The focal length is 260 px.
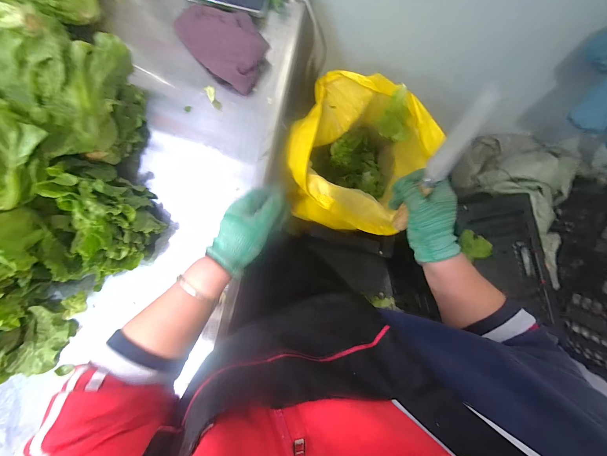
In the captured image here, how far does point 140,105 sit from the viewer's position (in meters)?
0.476

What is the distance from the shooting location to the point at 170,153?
0.745 meters

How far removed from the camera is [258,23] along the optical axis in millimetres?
505

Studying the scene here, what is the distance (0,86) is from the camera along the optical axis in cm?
35.5

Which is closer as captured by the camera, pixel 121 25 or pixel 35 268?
pixel 35 268

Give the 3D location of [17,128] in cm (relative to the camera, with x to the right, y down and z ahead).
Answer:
(-33.4, -11.6, 30.2)

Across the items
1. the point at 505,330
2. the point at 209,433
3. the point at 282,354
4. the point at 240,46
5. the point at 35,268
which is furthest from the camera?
the point at 240,46

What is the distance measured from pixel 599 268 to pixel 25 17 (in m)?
1.389

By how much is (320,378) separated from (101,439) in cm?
18.1

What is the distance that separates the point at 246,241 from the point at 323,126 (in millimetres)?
475

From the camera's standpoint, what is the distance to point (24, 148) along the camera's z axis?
0.309m

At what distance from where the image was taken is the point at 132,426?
0.725ft

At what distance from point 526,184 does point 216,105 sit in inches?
36.17

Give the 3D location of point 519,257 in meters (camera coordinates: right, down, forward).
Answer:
(0.626, 0.086, 0.749)

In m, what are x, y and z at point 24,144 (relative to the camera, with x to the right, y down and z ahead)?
(-0.331, -0.100, 0.308)

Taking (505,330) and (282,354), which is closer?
(282,354)

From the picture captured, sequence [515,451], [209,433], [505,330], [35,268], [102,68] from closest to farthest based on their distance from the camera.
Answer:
1. [515,451]
2. [209,433]
3. [505,330]
4. [35,268]
5. [102,68]

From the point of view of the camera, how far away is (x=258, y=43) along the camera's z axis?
1.556 ft

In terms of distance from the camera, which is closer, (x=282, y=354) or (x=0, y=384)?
(x=282, y=354)

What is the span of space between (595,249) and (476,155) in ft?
1.503

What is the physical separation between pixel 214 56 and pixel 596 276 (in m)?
1.160

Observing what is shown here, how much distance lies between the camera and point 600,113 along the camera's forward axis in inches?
20.99

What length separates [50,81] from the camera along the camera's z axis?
14.36 inches
